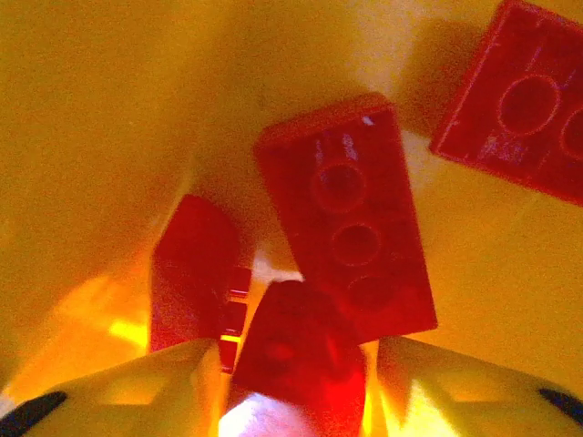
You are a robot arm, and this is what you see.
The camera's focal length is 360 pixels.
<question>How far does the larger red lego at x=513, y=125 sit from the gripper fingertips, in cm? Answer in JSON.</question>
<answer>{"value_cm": 7.5}</answer>
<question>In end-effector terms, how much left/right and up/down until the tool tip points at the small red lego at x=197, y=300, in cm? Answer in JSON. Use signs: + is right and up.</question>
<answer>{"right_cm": -2.6, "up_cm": 1.3}</answer>
